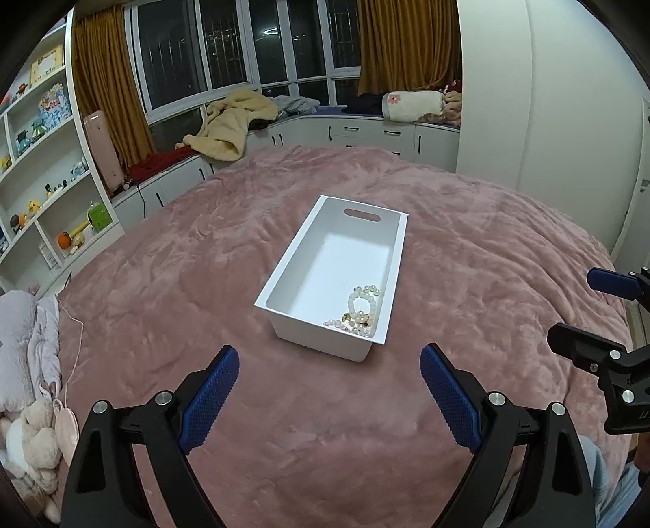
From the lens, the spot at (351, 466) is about 271 millimetres away.
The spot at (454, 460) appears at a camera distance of 245 millimetres.
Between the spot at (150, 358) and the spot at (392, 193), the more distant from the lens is the spot at (392, 193).
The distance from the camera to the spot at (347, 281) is 490 millimetres.
